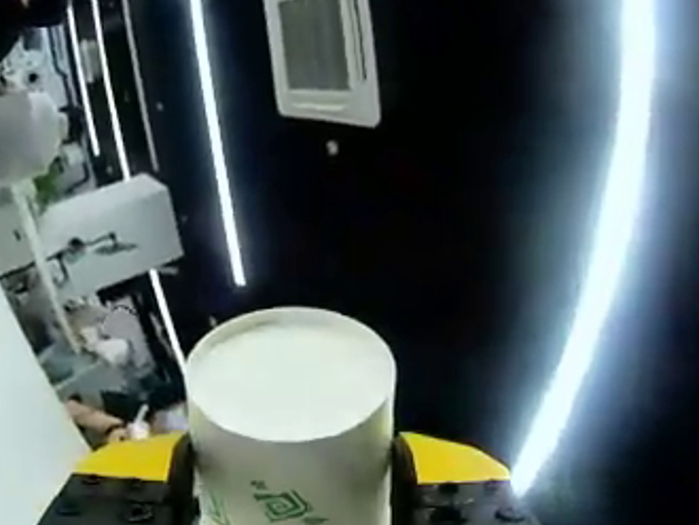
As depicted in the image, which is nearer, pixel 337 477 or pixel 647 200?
pixel 337 477

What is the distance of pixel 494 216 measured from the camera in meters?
2.161

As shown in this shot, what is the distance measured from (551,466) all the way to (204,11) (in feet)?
13.940

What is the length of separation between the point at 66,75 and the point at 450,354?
5.240 meters

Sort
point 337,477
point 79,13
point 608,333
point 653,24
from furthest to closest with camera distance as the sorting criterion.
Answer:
1. point 79,13
2. point 608,333
3. point 653,24
4. point 337,477

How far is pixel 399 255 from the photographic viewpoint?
2.754 meters

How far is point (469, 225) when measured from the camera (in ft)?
7.529

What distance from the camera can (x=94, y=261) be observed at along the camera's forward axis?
4.143 meters

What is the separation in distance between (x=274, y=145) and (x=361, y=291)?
4.155 ft

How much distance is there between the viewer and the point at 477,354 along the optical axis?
2.530 metres

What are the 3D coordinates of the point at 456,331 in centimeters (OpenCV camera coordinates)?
(63.8, 41.0, 260.0)

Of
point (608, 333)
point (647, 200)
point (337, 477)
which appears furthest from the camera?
point (608, 333)

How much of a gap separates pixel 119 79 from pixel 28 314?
3363mm

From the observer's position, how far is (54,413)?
0.863m

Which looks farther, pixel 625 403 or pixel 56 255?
pixel 56 255

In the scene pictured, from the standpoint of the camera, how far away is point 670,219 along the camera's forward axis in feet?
4.884

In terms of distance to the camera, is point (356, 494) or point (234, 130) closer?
point (356, 494)

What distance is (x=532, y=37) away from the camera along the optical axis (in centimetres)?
166.2

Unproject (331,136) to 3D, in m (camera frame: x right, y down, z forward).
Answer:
(-0.109, -0.808, 2.812)

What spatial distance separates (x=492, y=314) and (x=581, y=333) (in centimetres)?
56.0

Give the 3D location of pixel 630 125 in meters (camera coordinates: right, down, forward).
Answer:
(1.105, -0.501, 1.435)

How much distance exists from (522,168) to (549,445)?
1.518 meters

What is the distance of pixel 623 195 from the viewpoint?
1.560 metres
